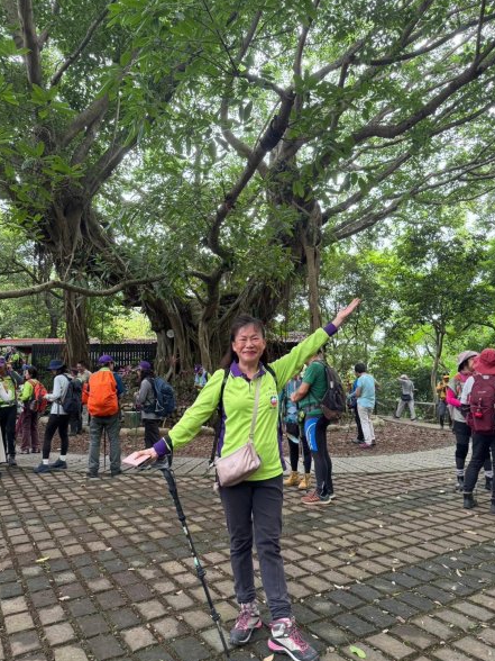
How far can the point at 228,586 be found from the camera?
3399mm

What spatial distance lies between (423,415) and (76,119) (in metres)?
13.2

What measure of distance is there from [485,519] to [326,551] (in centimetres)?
199

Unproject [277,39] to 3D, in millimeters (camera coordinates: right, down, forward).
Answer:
(598, -5728, 9670)

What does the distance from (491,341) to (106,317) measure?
1323cm

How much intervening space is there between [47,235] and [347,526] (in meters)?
9.47

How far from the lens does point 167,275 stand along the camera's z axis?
329 inches

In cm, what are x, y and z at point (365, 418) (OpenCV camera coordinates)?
(231, 172, 958)

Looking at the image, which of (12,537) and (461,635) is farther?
(12,537)

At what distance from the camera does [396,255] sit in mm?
15601

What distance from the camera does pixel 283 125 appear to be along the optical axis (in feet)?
18.4

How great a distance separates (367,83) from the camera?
5.23 meters

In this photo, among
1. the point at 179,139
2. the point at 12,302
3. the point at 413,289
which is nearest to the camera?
the point at 179,139

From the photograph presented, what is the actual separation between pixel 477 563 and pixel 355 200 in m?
10.0

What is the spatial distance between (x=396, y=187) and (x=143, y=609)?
1191 centimetres

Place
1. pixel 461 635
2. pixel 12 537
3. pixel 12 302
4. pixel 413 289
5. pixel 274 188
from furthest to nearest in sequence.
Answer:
pixel 12 302 → pixel 413 289 → pixel 274 188 → pixel 12 537 → pixel 461 635

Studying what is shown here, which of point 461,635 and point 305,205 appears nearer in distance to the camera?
point 461,635

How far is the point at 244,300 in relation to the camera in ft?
41.2

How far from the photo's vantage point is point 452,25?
805cm

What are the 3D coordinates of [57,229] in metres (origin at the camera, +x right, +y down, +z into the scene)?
(-4.25, -2.25, 11.00)

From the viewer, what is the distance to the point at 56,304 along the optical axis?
2283 cm

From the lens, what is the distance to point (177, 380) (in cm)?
1297

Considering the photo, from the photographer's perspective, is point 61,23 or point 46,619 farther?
point 61,23
